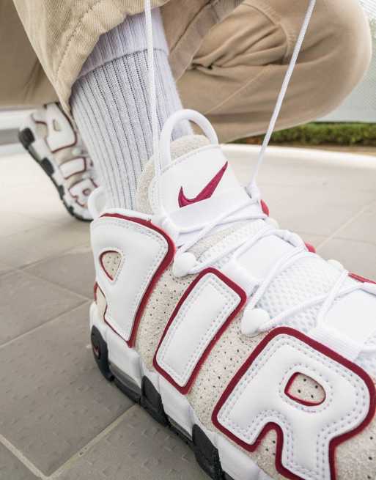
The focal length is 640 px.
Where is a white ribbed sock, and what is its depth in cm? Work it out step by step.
Pixel: (123, 105)
Opposite edges: (111, 206), (135, 15)
Size in pixels = sqrt((135 - 111)^2 + (206 - 15)^2) = 193 px
Physical size: about 18.7 cm
Depth = focal length * physical size / size in pixels = 640 * 18.7 / 193 = 62.0 cm
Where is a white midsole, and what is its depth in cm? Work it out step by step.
Pixel: (57, 172)
Opposite edges: (26, 119), (86, 219)
Size in pixels = sqrt((86 - 26)^2 + (219 - 119)^2) = 117 px
Physical size: about 21.3 cm
Depth = focal length * physical size / size in pixels = 640 * 21.3 / 117 = 116.5 cm
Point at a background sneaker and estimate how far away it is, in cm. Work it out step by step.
Pixel: (61, 156)
Opposite edges: (37, 111), (90, 219)
Size in pixels = sqrt((90 - 37)^2 + (219 - 111)^2) = 120 px
Physical size: about 21.8 cm
Depth = focal length * physical size / size in pixels = 640 * 21.8 / 120 = 116.3 cm
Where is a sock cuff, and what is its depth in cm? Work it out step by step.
Pixel: (126, 41)
Opposite edges: (78, 75), (162, 22)
Size in pixels = sqrt((162 - 78)^2 + (75 - 22)^2) = 99 px
Physical size: about 9.3 cm
Depth = focal length * physical size / size in pixels = 640 * 9.3 / 99 = 60.1 cm
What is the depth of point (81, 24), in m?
0.575
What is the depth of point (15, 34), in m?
0.812
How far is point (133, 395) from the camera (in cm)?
65.8
